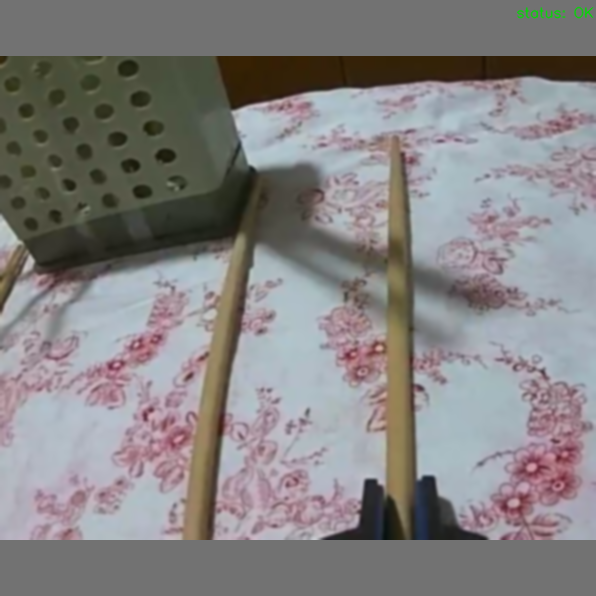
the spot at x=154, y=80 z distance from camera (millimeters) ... 181
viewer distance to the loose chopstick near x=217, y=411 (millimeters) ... 161
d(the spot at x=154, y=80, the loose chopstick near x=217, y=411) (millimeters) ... 127
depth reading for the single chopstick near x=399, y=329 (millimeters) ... 167
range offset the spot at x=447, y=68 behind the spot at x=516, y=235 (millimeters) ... 1053
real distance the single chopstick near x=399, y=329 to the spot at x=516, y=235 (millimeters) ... 68
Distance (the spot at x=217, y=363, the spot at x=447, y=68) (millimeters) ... 1317
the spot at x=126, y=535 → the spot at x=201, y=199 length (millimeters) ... 143
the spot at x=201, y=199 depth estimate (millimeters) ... 223
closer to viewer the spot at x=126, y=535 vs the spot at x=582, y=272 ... spot at x=126, y=535
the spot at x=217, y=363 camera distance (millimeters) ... 175
